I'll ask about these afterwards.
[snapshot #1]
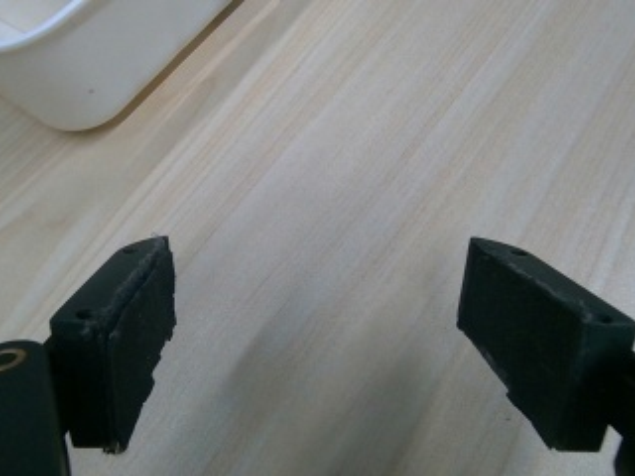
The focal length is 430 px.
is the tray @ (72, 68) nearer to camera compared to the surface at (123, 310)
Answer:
No
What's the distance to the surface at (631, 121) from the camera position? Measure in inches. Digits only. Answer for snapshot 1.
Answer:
6.0
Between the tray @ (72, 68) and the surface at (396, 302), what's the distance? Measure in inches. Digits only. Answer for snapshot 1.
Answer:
5.1
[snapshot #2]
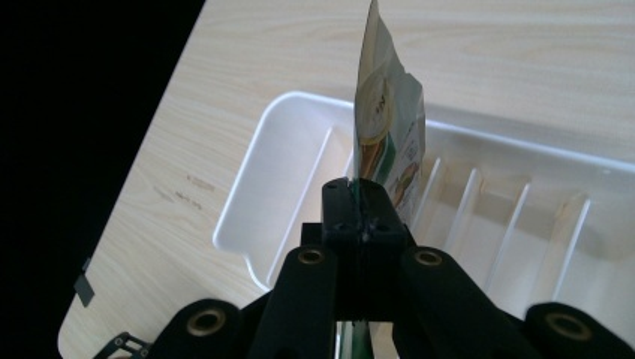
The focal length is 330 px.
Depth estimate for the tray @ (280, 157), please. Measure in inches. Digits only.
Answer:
10.0
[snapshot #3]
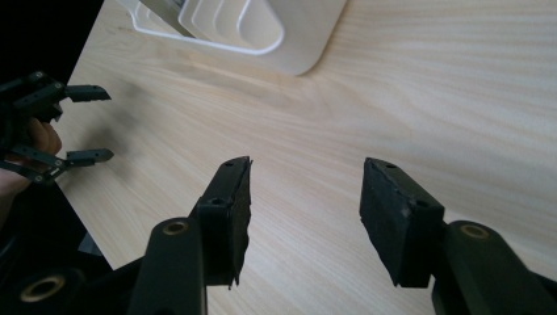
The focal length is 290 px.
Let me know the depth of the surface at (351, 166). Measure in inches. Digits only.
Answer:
7.4
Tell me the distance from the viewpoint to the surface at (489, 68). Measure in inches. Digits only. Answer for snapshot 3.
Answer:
6.2
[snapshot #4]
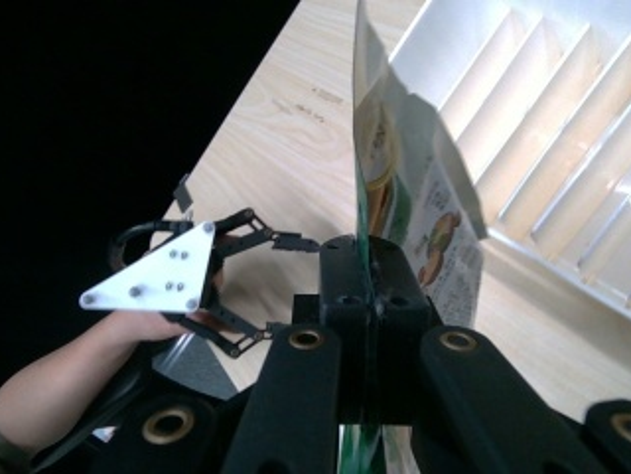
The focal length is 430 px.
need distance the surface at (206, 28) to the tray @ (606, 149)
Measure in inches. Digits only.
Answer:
26.1
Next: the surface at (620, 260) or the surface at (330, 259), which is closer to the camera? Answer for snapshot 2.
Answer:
surface at (330, 259)
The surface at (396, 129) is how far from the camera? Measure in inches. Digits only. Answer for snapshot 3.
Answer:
7.0
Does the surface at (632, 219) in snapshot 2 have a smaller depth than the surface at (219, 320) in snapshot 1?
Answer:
No
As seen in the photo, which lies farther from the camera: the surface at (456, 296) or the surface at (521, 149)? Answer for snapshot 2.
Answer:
surface at (521, 149)
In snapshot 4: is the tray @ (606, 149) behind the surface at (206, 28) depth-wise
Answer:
No
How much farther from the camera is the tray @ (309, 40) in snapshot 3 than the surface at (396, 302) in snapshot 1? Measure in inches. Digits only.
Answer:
2.4
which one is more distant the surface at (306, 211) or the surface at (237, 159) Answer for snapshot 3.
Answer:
surface at (306, 211)
